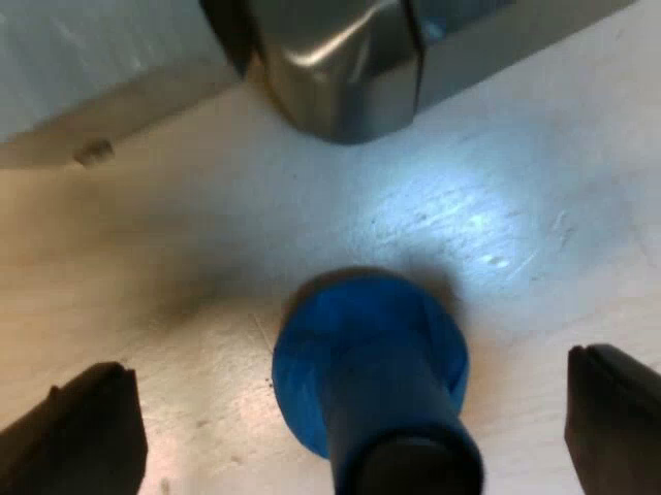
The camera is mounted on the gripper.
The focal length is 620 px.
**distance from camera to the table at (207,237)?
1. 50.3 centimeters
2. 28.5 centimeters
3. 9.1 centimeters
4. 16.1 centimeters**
4

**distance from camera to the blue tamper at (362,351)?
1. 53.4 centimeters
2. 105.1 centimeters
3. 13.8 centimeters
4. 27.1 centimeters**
3

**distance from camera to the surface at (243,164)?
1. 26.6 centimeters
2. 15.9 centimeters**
2

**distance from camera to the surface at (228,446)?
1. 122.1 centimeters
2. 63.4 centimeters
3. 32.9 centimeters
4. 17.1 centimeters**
4

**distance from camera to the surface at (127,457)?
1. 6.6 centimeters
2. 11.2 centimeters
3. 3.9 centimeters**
2

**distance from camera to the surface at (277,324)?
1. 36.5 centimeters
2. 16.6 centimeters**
2

